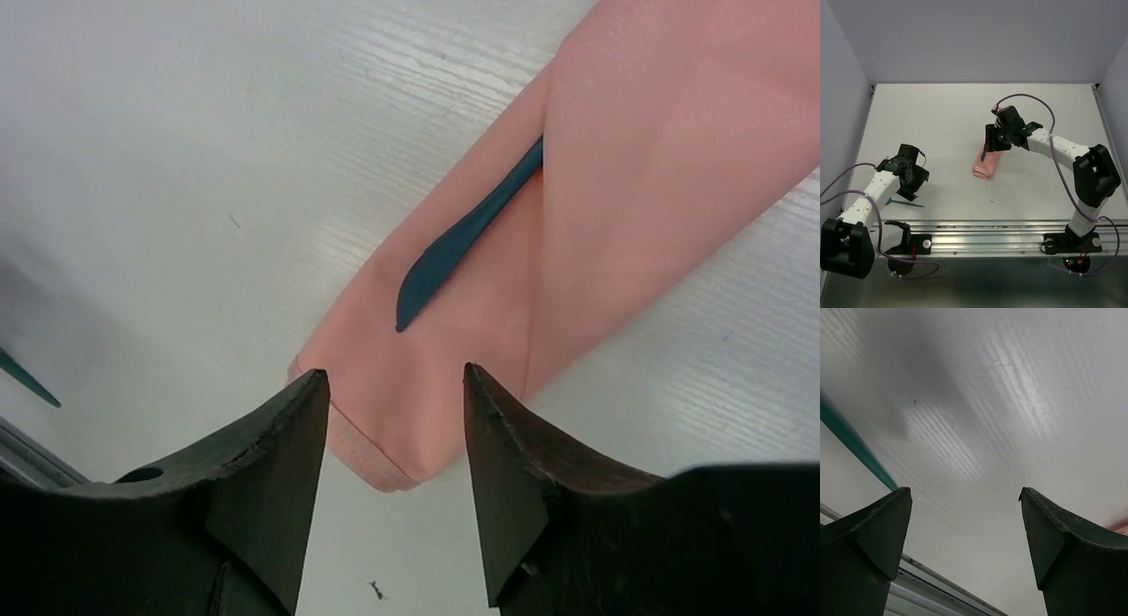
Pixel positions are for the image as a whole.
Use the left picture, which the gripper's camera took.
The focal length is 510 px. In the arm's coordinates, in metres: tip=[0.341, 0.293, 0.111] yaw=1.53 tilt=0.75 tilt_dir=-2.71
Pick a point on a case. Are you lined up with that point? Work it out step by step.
Case: pixel (616, 193)
Going straight down, the gripper lands at: (461, 326)
Gap right in the image ≈ 0.056 m
Gap up in the image ≈ 0.052 m
Image right, in the arm's axes = (cos(yaw), sin(yaw)) = (cos(1.53), sin(1.53)) = (0.041, 0.999)
Image up, in the arm's axes = (-sin(yaw), cos(yaw)) = (-0.999, 0.041)
Move = gap right × image right + gap up × image up = 0.056 × (0.041, 0.999) + 0.052 × (-0.999, 0.041) = (-0.050, 0.058) m
Goal = tip + move = (0.341, 0.293) + (-0.050, 0.058) = (0.291, 0.351) m
Length of the move = √((-0.050)² + 0.058²) = 0.077 m
Lined up (within 0.02 m)? 0.077 ≥ 0.02, so no
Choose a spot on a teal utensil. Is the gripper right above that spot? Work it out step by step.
Teal utensil: pixel (464, 238)
Going straight down, the gripper lands at: (461, 326)
Gap right in the image ≈ 0.003 m
Gap up in the image ≈ 0.035 m
Image right, in the arm's axes = (cos(yaw), sin(yaw)) = (cos(1.53), sin(1.53)) = (0.041, 0.999)
Image up, in the arm's axes = (-sin(yaw), cos(yaw)) = (-0.999, 0.041)
Move = gap right × image right + gap up × image up = 0.003 × (0.041, 0.999) + 0.035 × (-0.999, 0.041) = (-0.035, 0.004) m
Goal = tip + move = (0.341, 0.293) + (-0.035, 0.004) = (0.306, 0.297) m
Length of the move = √((-0.035)² + 0.004²) = 0.035 m
Lined up (within 0.02 m)? 0.035 ≥ 0.02, so no
